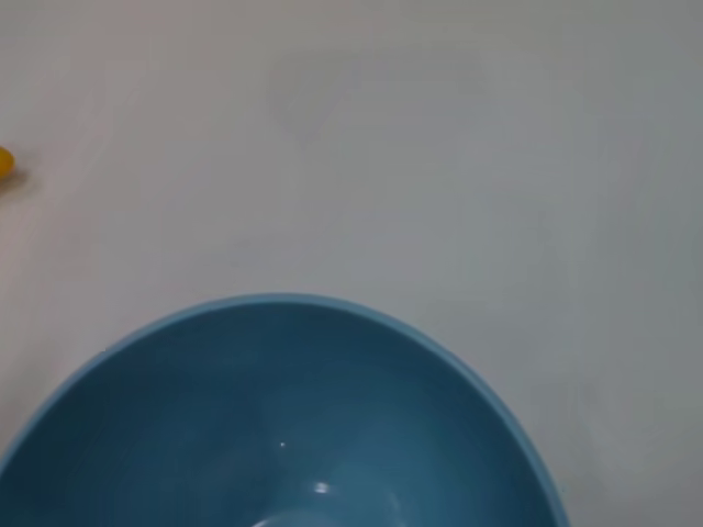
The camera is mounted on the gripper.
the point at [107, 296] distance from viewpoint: 26.8 cm
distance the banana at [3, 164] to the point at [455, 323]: 20.7 cm
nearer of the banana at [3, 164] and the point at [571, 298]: The point at [571, 298]
